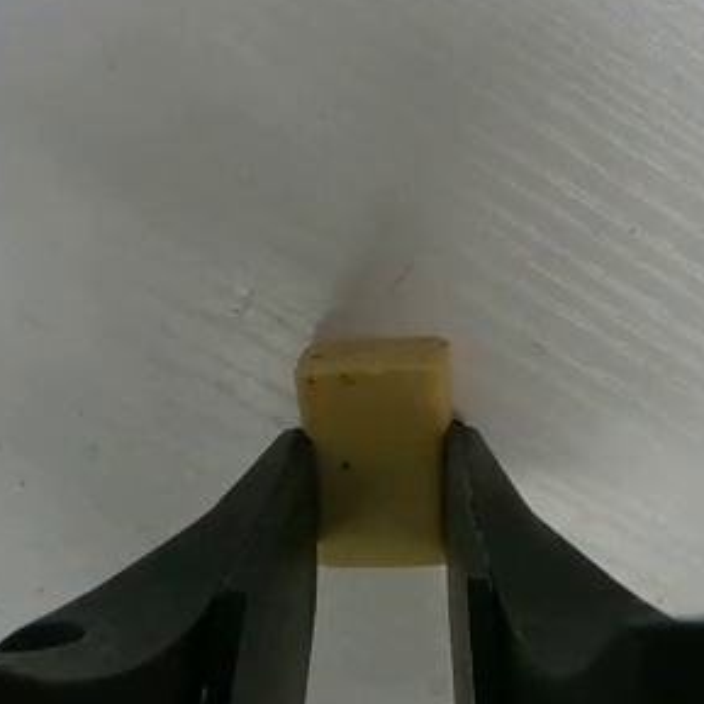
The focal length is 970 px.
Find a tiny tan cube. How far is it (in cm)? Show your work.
Position in the image: (373, 388)
Opposite edges: (372, 339), (380, 565)
Apparent size = sqrt((380 - 372)^2 + (565 - 339)^2) = 226 px
Physical size: about 3.5 cm
Depth = focal length * physical size / apparent size = 970 * 3.5 / 226 = 15.0 cm
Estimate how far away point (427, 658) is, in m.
0.166
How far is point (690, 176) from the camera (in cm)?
13.4
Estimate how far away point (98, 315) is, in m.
0.150
